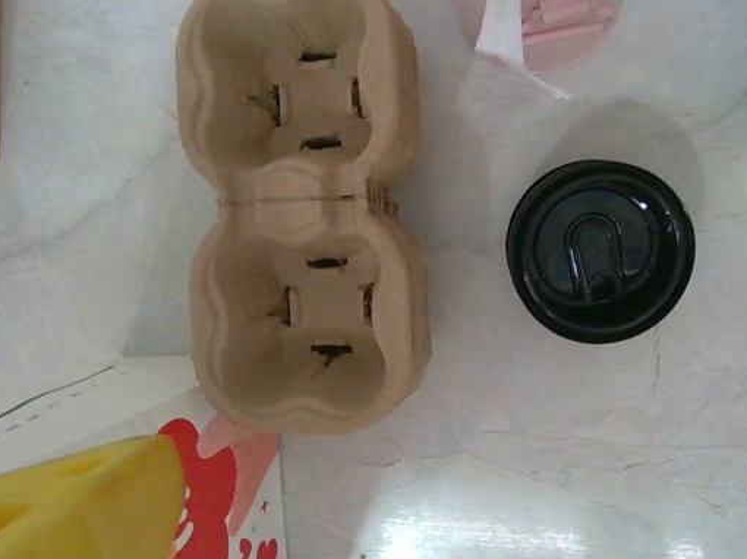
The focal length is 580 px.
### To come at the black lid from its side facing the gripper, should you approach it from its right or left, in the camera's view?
left

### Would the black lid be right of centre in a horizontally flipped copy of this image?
no

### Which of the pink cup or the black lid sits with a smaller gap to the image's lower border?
the black lid

